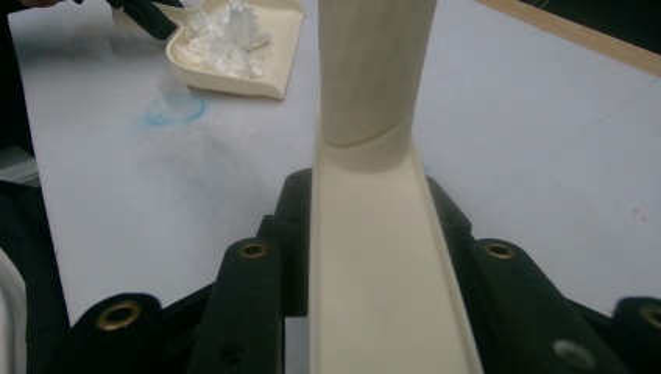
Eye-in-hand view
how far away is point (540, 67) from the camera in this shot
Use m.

0.332

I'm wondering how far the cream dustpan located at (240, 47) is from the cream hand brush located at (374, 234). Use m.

0.299

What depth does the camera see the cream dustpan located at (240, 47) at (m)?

0.322

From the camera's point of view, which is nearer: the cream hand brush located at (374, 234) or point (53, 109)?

cream hand brush located at (374, 234)

